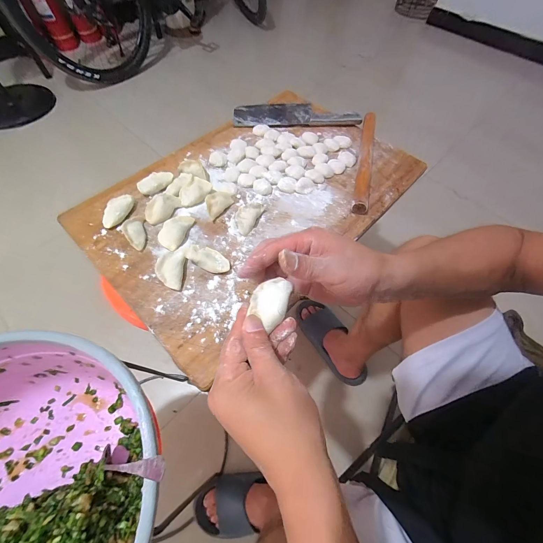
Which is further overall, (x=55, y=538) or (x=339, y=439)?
(x=339, y=439)

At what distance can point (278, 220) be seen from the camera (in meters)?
0.455

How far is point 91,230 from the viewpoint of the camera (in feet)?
1.419

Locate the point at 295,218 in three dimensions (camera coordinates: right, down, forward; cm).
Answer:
(4.2, -9.3, 45.7)

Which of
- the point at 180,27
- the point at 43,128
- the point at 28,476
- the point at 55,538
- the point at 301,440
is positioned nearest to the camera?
the point at 301,440

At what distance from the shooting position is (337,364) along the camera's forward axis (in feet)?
2.379

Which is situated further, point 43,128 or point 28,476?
point 43,128

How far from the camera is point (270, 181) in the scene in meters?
0.486

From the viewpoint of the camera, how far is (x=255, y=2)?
2076 millimetres

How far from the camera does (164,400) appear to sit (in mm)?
710

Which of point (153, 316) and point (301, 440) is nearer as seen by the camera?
point (301, 440)

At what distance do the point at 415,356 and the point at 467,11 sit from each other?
267.7 cm

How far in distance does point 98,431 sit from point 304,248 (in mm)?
329

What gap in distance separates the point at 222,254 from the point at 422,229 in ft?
3.990

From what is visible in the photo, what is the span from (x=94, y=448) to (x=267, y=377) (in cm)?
26.4

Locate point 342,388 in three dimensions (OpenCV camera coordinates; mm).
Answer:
(203, 334, 747)

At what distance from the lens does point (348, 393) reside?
2.424 feet

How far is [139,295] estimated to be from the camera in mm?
377

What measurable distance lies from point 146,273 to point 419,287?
368mm

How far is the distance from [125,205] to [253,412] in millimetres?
406

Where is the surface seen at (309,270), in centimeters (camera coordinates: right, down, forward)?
(3.4, 0.0, 23.0)

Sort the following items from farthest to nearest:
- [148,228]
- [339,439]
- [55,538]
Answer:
1. [339,439]
2. [148,228]
3. [55,538]

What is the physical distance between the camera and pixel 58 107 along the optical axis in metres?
1.470
